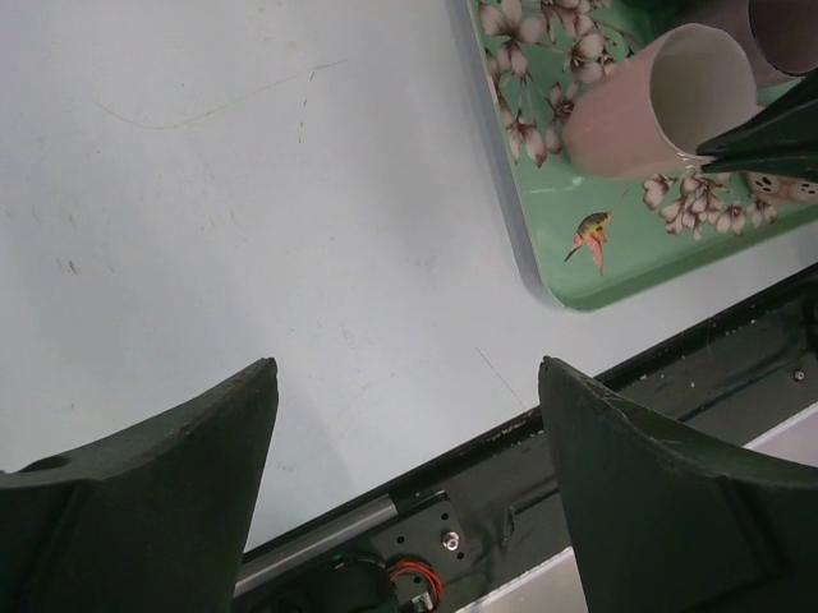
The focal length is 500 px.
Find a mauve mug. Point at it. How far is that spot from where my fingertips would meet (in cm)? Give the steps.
Where the fingertips would meet: pixel (407, 369), depth ~ 14.9 cm
Mauve mug: pixel (685, 90), depth ~ 34.7 cm
Ahead = object depth - fingertip depth = 34.7 - 14.9 = 19.8 cm
Right of the fingertips ~ 19.3 cm
Down from the fingertips ~ -17.2 cm
Straight-line distance = sqrt(ahead**2 + right**2 + down**2) = sqrt(19.8**2 + 19.3**2 + (-17.2)**2) = 32.6 cm
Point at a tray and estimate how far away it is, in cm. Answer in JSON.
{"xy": [660, 226], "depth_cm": 44.1}
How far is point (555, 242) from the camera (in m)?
0.414
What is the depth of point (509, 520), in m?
0.433
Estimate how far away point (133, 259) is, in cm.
33.2
